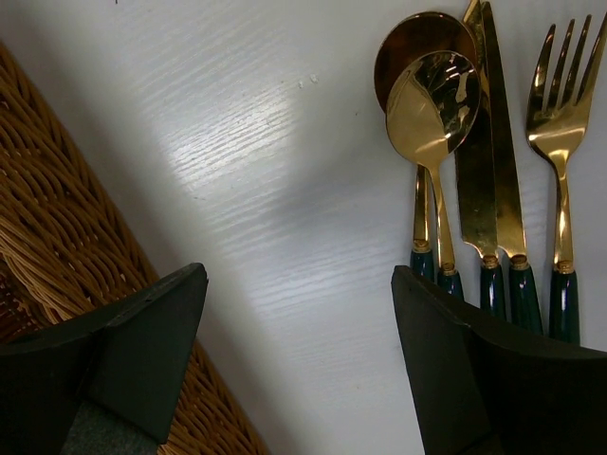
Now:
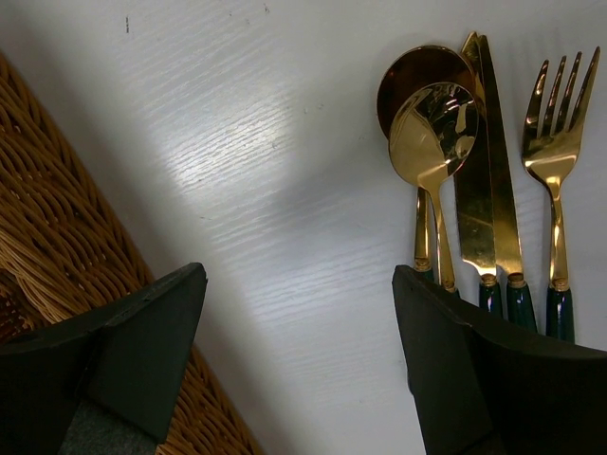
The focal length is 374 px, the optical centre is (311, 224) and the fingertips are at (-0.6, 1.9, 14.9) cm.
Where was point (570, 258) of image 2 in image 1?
[576, 239]
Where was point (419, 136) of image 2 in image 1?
[418, 105]
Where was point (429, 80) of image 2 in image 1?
[428, 48]
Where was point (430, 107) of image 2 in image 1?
[429, 73]
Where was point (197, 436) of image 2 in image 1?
[192, 420]
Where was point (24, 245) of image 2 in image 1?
[10, 222]
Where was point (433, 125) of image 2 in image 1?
[433, 95]
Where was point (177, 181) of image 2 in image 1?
[170, 160]
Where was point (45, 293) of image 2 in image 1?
[33, 271]
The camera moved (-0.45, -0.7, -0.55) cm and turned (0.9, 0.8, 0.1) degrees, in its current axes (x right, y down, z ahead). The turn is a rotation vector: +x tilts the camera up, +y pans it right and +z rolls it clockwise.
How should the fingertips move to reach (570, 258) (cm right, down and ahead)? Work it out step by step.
Same point in image 1: (576, 239)
Lens distortion: small
Corrected for the turn = (576, 239) rotated by (-0.9, -0.8, -0.1) degrees = (568, 244)
Parallax in y = 244 - 258 = -14 px
Pixels from centre = 244 - 224 = 20 px
Depth = (focal length · move down - pixels from centre · move ahead) / parallax = (374 · (-0.7) - 20 · (-0.55)) / (-14) = (-261.8 - (-11)) / (-14) = -250.8 / (-14) = 17.9 cm
Right of the camera ≈ 12.6 cm
Down from the camera ≈ 1.6 cm
Offset = (right, down, depth) - fingertips = (12.6, 1.6, 17.9) - (-0.6, 1.9, 14.9) = (13.2, -0.3, 3.0) cm
Between the fingers? no
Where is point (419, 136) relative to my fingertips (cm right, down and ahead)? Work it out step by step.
Same point in image 1: (418, 105)
Lens distortion: small
Corrected for the turn = (418, 105) rotated by (-0.9, -0.8, -0.1) degrees = (412, 112)
Parallax in y = 112 - 136 = -24 px
Pixels from centre = 112 - 224 = -112 px
Depth = (focal length · move down - pixels from centre · move ahead) / parallax = (374 · (-0.7) - (-112) · (-0.55)) / (-24) = (-261.8 - 61.6) / (-24) = -323.4 / (-24) = 13.5 cm
Right of the camera = (x - centre x) · depth / focal length = (419 - 311) · 13.5 / 374 = 3.9 cm
Down from the camera = (y - centre y) · depth / focal length = (136 - 224) · 13.5 / 374 = -3.2 cm
Offset = (right, down, depth) - fingertips = (3.9, -3.2, 13.5) - (-0.6, 1.9, 14.9) = (4.5, -5.1, -1.4) cm
Between the fingers? no
